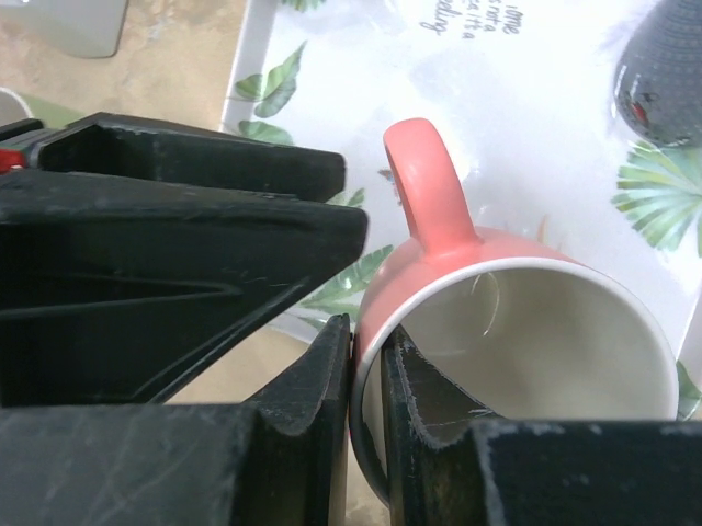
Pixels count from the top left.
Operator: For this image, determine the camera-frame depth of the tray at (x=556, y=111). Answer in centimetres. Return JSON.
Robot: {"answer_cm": 25.2}
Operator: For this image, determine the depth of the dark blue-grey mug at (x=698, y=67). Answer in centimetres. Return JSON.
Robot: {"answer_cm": 17.0}
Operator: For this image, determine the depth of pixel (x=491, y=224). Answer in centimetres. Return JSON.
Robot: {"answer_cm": 26.6}
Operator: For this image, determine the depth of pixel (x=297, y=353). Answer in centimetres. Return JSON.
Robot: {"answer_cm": 32.0}
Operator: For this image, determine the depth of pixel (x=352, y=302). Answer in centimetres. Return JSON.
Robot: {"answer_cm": 29.9}
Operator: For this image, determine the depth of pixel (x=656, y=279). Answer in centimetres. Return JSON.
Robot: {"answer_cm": 23.6}
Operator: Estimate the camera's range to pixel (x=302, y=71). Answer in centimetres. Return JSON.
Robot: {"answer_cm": 31.2}
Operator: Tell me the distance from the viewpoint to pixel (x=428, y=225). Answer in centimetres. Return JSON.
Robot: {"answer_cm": 11.8}
